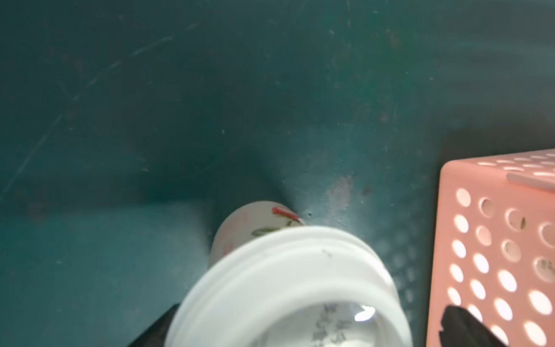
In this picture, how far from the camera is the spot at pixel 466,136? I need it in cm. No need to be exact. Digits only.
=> 16
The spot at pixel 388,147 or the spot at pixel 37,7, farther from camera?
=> spot at pixel 388,147
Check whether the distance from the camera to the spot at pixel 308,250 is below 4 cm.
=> no
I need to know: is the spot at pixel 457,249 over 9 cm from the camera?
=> yes
